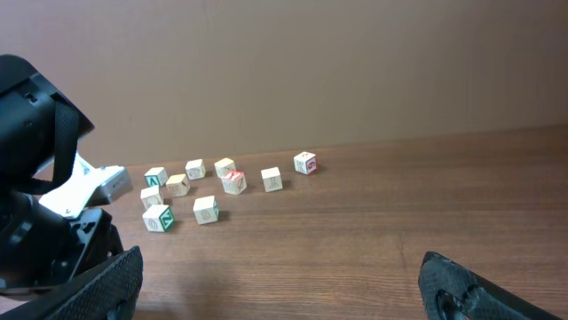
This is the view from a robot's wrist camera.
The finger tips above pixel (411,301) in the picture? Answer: yes
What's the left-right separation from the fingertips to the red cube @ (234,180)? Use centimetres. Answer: left 8.2 cm
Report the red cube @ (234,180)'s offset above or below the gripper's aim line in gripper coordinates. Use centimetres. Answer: down 16.7 cm
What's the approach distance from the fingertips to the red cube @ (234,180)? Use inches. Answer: 14.2 in
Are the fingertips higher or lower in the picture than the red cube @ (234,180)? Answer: lower
